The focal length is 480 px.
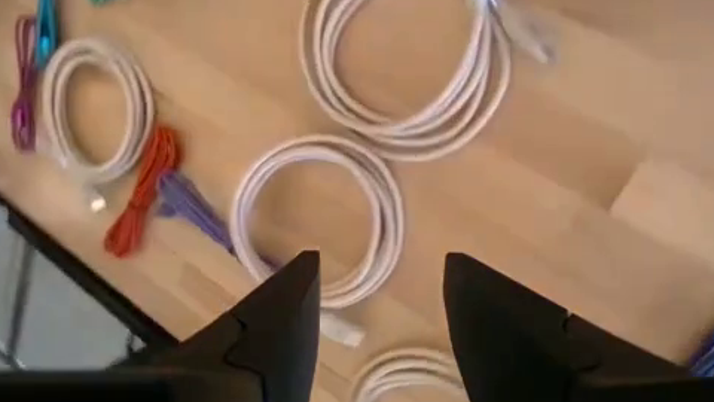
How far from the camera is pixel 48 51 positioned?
47.5 cm

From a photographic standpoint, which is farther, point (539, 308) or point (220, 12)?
point (220, 12)

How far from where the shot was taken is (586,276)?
0.328 meters

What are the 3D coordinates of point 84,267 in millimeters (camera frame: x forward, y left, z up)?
(546, 315, -76)

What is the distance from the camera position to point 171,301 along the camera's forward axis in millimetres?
496

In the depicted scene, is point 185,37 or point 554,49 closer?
point 554,49

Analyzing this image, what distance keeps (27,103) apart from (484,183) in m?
0.491

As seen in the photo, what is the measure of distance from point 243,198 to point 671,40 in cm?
30.7

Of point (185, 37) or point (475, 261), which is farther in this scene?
point (185, 37)

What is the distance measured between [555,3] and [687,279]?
0.622 ft

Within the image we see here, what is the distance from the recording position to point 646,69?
28.9 centimetres

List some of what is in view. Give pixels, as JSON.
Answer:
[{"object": "coiled white cables", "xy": [411, 46]}]

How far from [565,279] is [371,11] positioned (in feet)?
0.762

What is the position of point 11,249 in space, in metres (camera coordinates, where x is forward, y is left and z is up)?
(0.593, 0.438, -0.061)

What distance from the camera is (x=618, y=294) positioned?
0.322 meters

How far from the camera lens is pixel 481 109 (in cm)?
32.9

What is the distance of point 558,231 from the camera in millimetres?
329

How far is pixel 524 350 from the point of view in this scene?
0.071m
